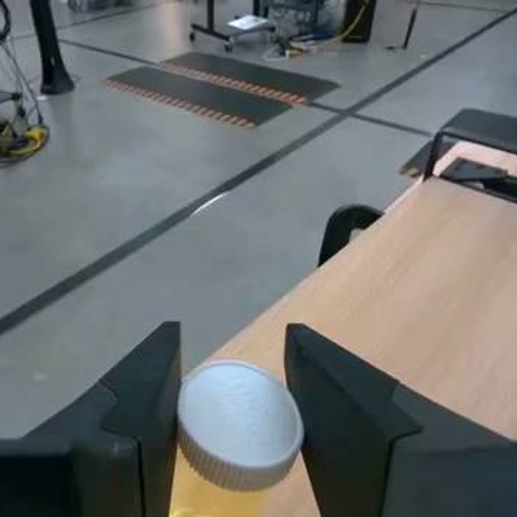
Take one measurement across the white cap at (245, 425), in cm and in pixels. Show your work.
Physical size ≈ 2.4 cm
Endpoints: (180, 425), (302, 425)
Apparent size = 302 - 180 = 122 px
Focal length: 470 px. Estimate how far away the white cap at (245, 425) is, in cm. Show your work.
Distance from the camera = focal length · physical size / apparent size = 470 · 2.4 / 122 = 9.2 cm
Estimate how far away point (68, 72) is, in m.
3.591
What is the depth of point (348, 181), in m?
2.209
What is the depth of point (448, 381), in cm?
18.3
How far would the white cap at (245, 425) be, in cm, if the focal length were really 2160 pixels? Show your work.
Distance from the camera = focal length · physical size / apparent size = 2160 · 2.4 / 122 = 42.5 cm
